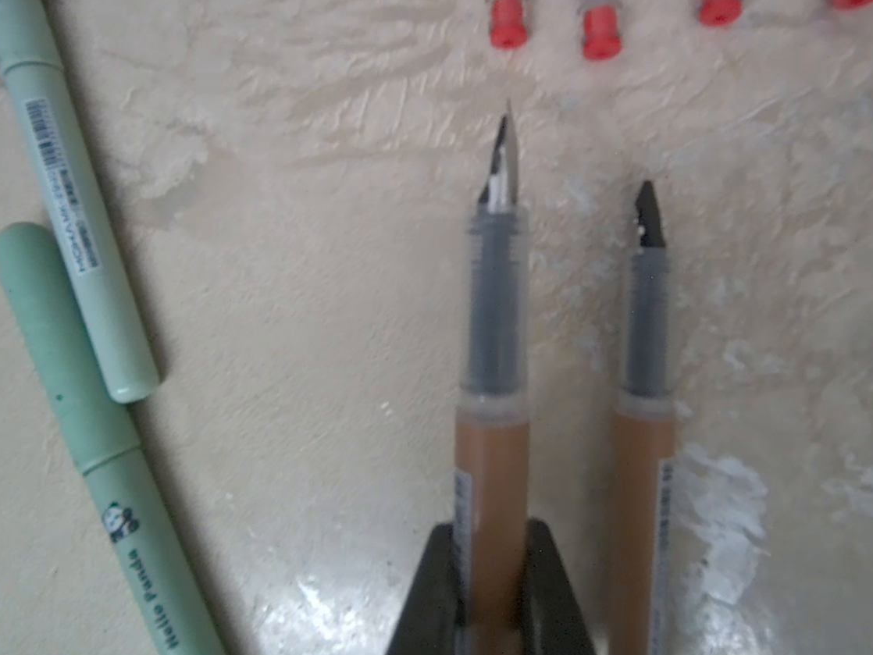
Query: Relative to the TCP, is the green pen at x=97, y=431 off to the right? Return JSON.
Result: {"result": false}
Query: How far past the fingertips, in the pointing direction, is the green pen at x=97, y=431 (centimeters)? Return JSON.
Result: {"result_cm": 3.0}
